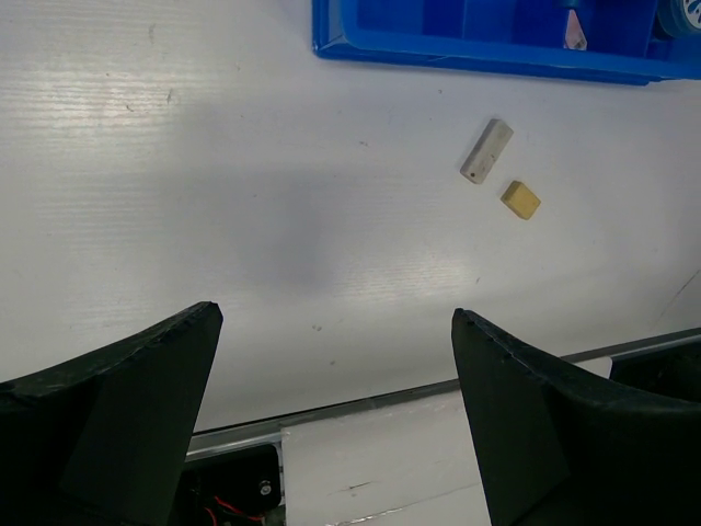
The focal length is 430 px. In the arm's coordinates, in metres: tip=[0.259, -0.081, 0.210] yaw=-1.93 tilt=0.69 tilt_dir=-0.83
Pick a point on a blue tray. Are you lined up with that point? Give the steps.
Blue tray: at (529, 35)
Where the gripper would land, going straight down: (254, 220)
Gap right in the picture ≈ 0.215 m
Gap up in the picture ≈ 0.138 m
Picture right, in the arm's axes = (cos(yaw), sin(yaw)) = (cos(-1.93), sin(-1.93)) = (-0.352, -0.936)
Picture up, in the arm's axes = (-sin(yaw), cos(yaw)) = (0.936, -0.352)
Move = gap right × picture right + gap up × picture up = 0.215 × (-0.352, -0.936) + 0.138 × (0.936, -0.352) = (0.053, -0.250) m
Target = tip + move = (0.259, -0.081) + (0.053, -0.250) = (0.312, -0.331) m
Length of the move = √(0.053² + (-0.250)²) = 0.256 m
Lined up (within 0.02 m)? 0.256 ≥ 0.02, so no
